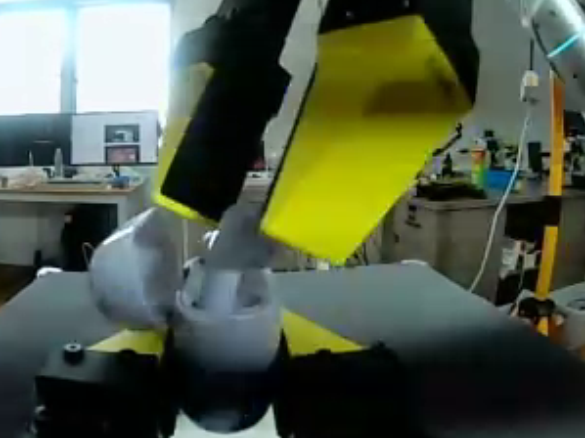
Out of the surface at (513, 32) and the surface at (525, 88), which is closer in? the surface at (525, 88)
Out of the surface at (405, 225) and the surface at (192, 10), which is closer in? the surface at (405, 225)
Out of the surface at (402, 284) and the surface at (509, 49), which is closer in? the surface at (402, 284)
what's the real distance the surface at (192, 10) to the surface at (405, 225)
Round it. 7 ft
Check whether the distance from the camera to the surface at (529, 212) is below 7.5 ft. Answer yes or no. yes
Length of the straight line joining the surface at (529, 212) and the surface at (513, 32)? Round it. 7 ft
